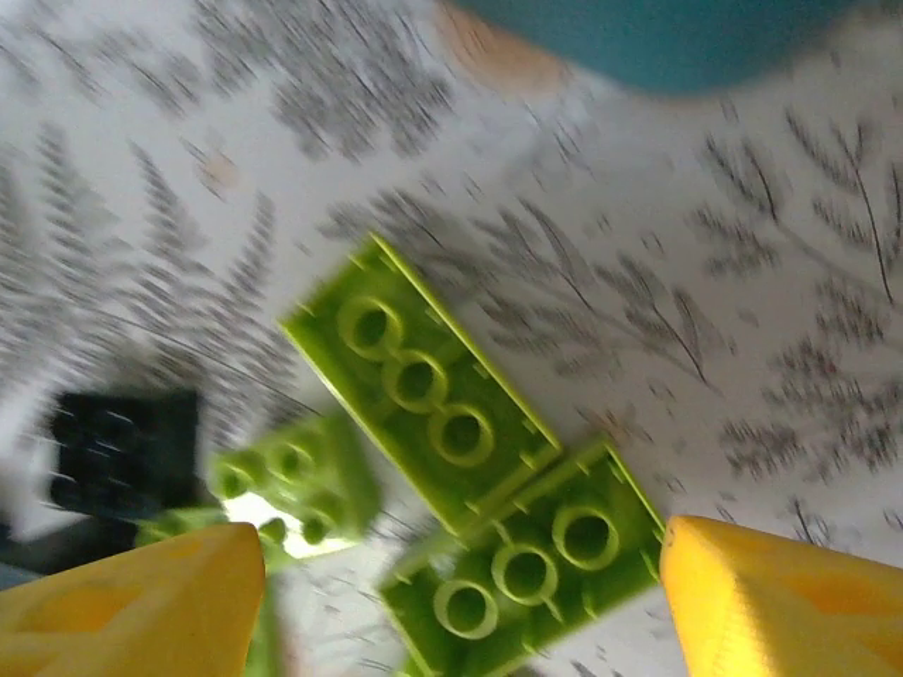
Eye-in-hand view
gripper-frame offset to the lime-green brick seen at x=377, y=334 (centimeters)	1.9 left, 1.8 up and 4.8 forward
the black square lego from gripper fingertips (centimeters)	9.6
